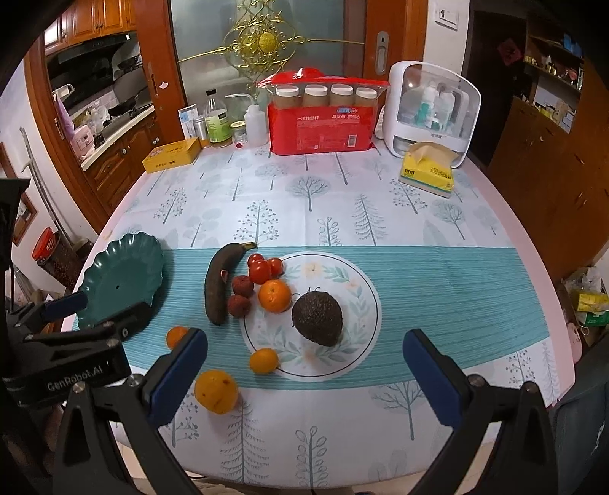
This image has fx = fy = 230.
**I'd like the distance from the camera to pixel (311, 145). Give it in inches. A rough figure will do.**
22 inches.

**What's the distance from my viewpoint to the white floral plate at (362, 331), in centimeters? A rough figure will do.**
30 centimeters.

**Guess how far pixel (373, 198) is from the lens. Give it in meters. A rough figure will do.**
0.47 meters.

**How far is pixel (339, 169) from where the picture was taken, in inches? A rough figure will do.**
21 inches.

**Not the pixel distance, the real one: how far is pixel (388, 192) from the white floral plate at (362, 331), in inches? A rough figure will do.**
13 inches.

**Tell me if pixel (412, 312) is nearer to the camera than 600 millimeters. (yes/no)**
Yes.

